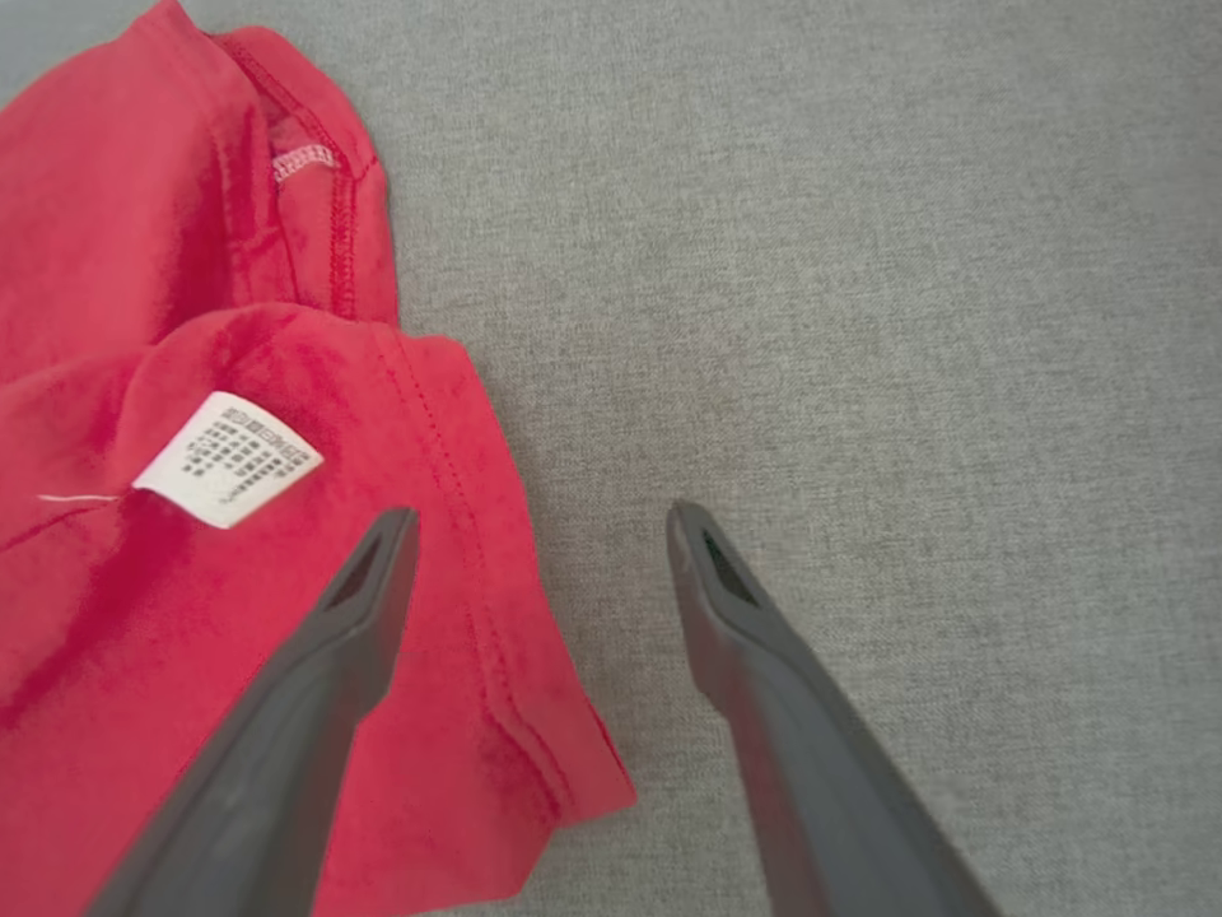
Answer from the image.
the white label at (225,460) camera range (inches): 4.9
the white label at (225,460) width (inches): 0.9
